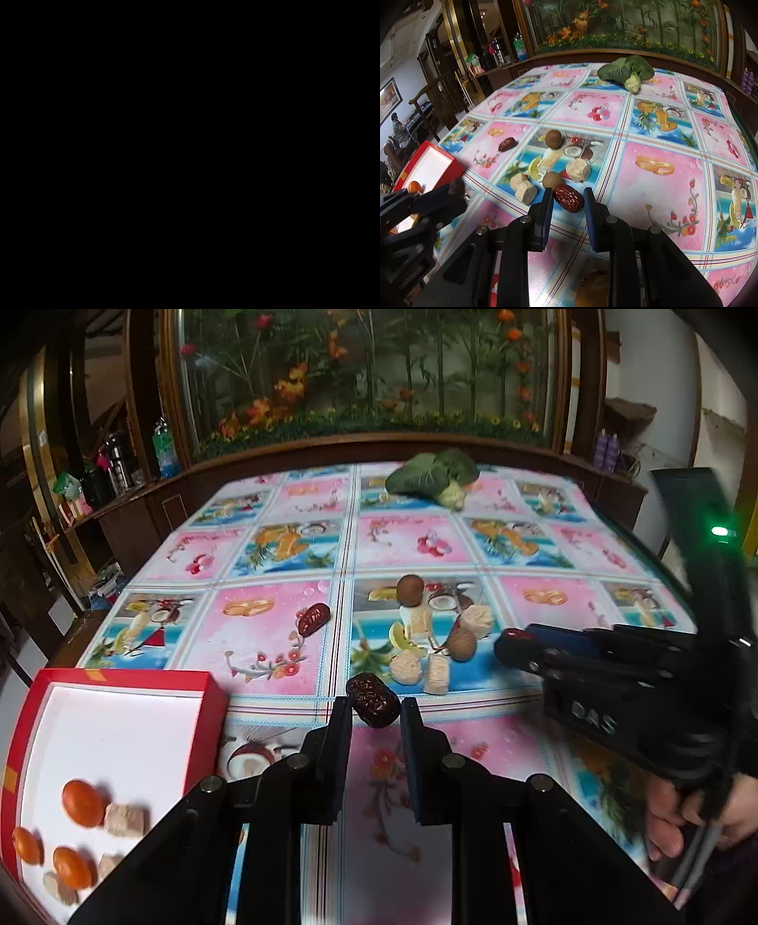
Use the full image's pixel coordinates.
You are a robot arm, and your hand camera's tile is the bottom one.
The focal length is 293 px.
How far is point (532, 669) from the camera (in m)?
0.139
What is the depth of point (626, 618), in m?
0.232
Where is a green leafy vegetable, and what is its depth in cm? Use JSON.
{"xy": [436, 474], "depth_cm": 37.6}
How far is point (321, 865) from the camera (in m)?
0.113
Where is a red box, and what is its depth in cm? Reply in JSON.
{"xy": [209, 687], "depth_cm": 15.7}
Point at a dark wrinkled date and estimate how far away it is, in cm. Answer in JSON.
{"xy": [371, 699], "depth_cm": 12.0}
